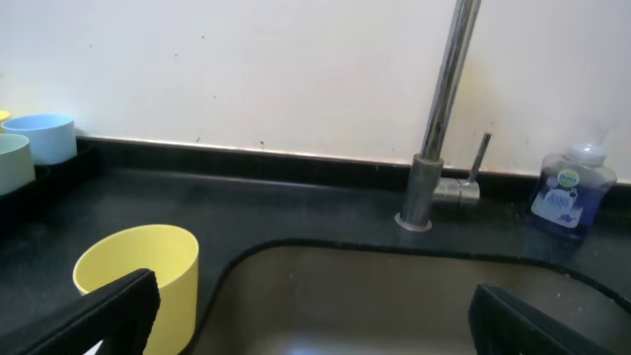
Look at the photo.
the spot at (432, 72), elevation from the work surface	18 centimetres
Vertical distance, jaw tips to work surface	17 centimetres
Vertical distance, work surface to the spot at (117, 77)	14 centimetres
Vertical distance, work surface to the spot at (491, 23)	24 centimetres
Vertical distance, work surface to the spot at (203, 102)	11 centimetres
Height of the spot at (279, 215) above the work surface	0 centimetres
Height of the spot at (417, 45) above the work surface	21 centimetres
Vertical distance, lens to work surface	24 centimetres
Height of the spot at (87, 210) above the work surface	0 centimetres
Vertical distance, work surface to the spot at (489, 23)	24 centimetres
